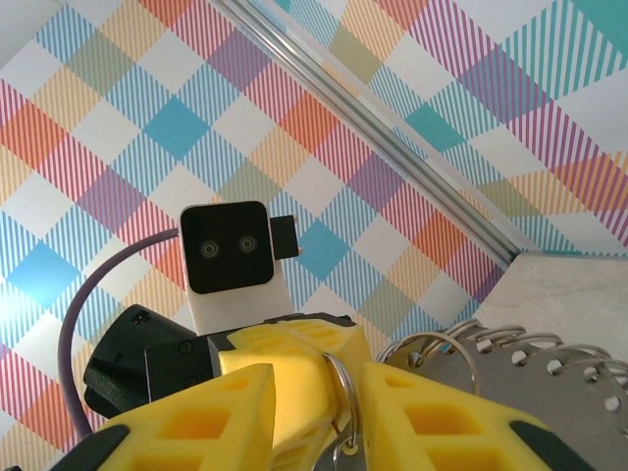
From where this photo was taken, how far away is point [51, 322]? It's 67.1 centimeters away.
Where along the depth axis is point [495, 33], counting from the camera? 40.4 centimeters.
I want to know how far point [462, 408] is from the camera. Depth: 6.8 centimeters.
